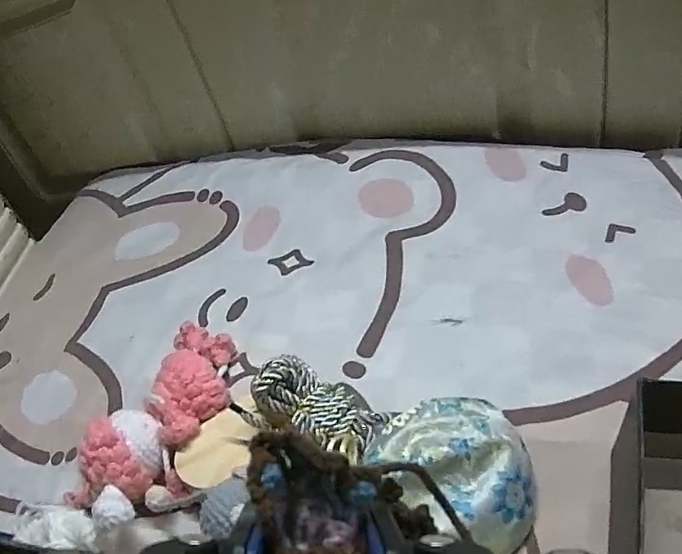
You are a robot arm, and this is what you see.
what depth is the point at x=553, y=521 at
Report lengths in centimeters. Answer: 28.6 cm
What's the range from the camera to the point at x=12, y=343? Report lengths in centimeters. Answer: 49.5 cm
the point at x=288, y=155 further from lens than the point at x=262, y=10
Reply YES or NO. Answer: YES
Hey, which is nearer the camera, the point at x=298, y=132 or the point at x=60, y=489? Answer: the point at x=60, y=489
